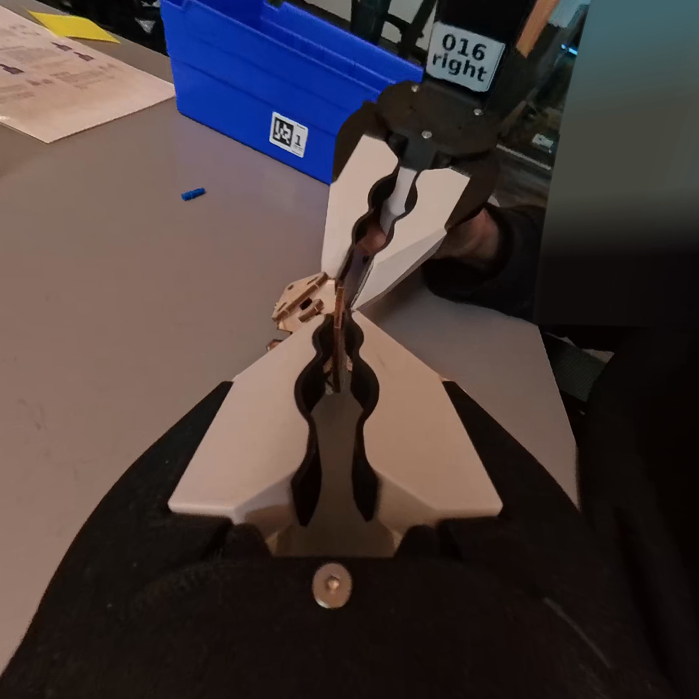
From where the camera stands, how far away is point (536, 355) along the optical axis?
31.5 centimetres

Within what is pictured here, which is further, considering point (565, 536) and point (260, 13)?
point (260, 13)

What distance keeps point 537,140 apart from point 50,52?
474.0 cm

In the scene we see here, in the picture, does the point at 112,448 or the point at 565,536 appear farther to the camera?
the point at 112,448

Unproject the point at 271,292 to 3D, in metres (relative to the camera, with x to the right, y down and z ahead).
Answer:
(-0.059, -0.043, 0.255)

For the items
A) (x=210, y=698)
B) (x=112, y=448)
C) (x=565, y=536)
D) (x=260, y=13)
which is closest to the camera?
(x=210, y=698)

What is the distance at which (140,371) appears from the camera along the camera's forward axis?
0.18 m

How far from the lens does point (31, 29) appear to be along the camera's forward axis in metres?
0.39

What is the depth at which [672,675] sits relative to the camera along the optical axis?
0.16 metres

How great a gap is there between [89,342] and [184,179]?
0.643 ft

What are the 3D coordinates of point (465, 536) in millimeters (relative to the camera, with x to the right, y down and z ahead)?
(20, 33, 61)

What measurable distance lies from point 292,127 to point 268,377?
353mm

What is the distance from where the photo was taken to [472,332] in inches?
12.02

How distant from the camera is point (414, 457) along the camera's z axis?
2.95 inches

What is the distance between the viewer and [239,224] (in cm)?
29.3

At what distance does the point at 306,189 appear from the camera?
0.37 m

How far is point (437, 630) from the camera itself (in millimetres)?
46

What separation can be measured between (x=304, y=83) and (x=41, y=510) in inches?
14.74

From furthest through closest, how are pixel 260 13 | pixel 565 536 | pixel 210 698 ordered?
pixel 260 13, pixel 565 536, pixel 210 698

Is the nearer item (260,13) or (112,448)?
(112,448)

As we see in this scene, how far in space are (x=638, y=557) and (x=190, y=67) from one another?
52.8cm

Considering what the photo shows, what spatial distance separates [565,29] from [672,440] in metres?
5.59

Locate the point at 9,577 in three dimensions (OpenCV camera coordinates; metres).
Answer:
(-0.124, 0.083, 0.119)
